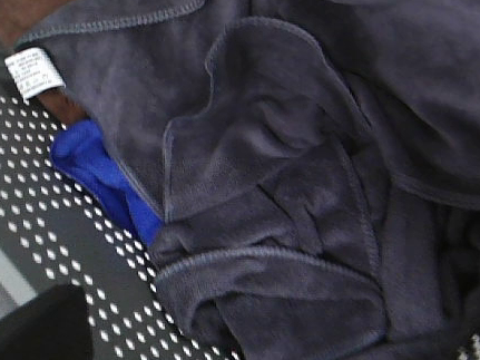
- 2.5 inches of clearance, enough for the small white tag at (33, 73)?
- Yep.
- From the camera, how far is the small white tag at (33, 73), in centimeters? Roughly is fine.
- It's 34 centimeters away.
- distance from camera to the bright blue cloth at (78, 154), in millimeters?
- 347 millimeters or so.
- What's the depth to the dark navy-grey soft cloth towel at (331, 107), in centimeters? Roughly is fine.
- 33 centimeters from the camera.
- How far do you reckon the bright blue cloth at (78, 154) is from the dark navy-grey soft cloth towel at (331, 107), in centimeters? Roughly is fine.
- Roughly 16 centimeters.
